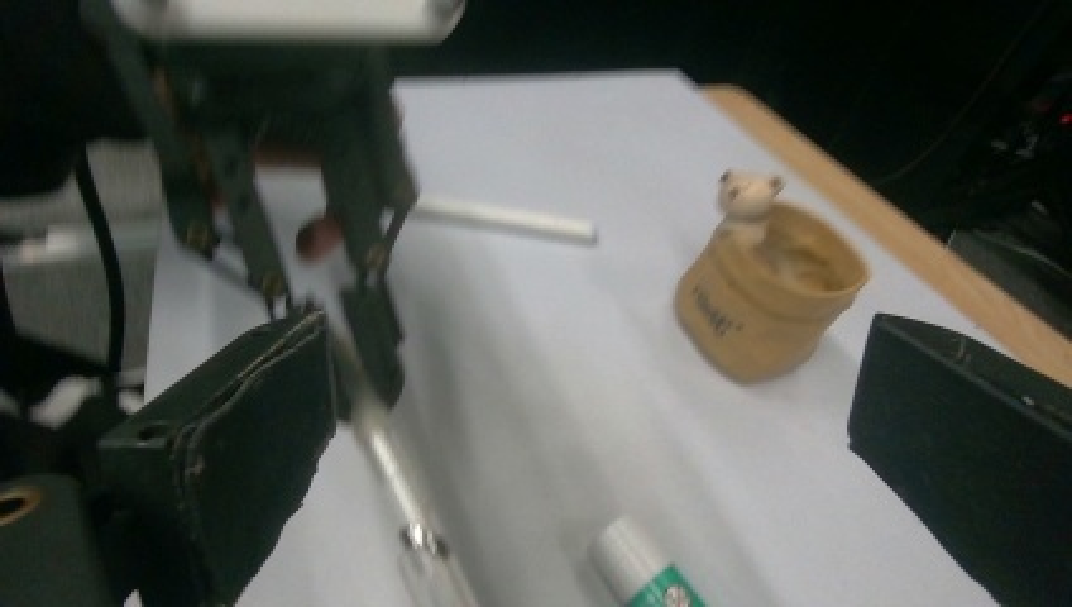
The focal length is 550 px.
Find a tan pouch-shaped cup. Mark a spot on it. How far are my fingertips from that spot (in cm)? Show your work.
Where the fingertips would meet: pixel (578, 335), depth ≈ 11.2 cm
Tan pouch-shaped cup: pixel (764, 294), depth ≈ 27.1 cm
Ahead = object depth - fingertip depth = 27.1 - 11.2 = 15.9 cm
Right of the fingertips ≈ 10.4 cm
Down from the fingertips ≈ -1.1 cm
Distance = sqrt(ahead^2 + right^2 + down^2) = sqrt(15.9^2 + 10.4^2 + (-1.1)^2) = 19.0 cm
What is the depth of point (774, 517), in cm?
25.9
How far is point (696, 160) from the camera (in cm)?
48.6
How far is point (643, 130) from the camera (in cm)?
51.3
